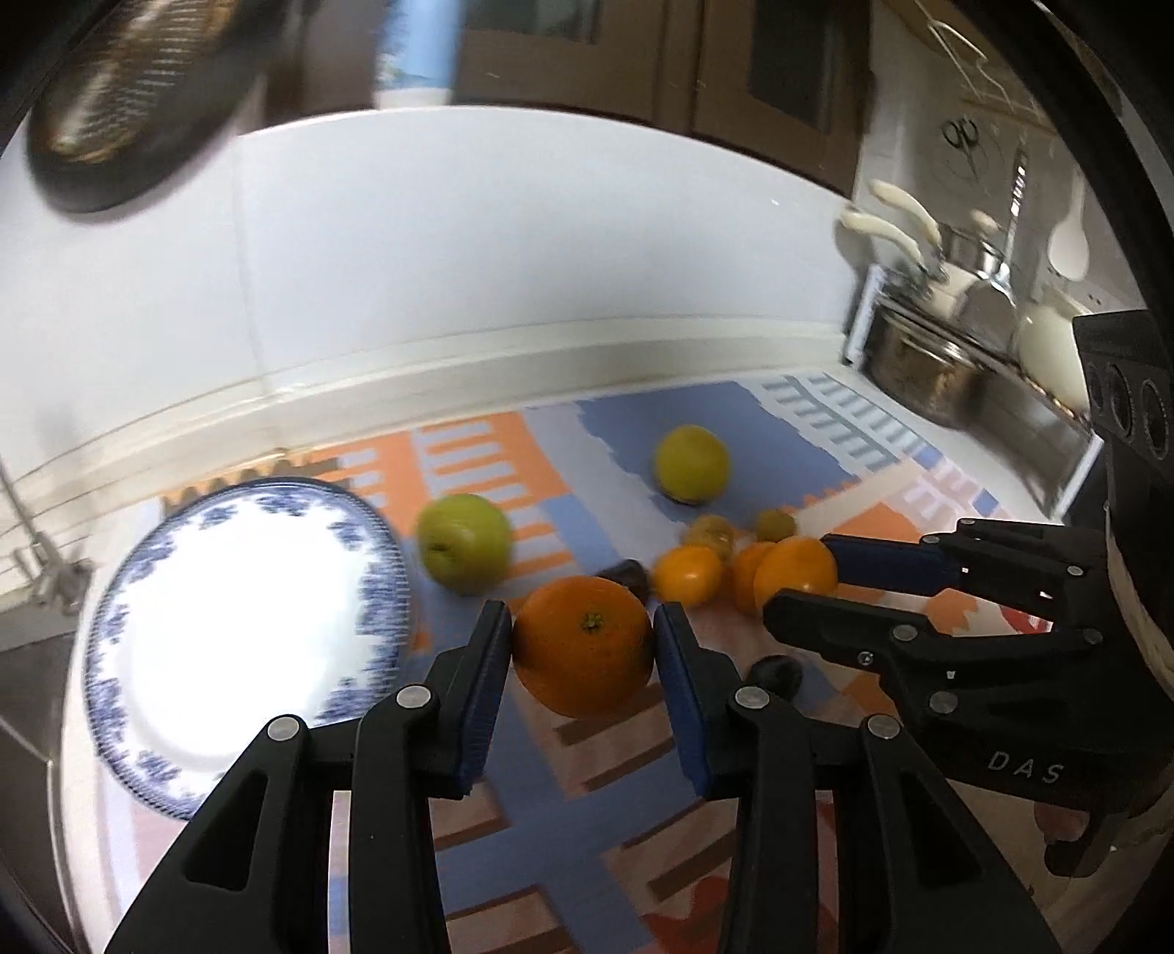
Coming at the green apple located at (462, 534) from the side opposite the yellow-green fruit located at (690, 465): is that the right or left in the camera image?
=> left
To switch this shot from landscape to portrait, suppose you rotate it a quarter turn to the left, counterclockwise. Would the green apple then sit below or above the yellow-green fruit located at (690, 465)?
=> below
Would lifting the blue-and-white plate located at (266, 601) straight up in the picture leave it on the left side of the image?
=> yes
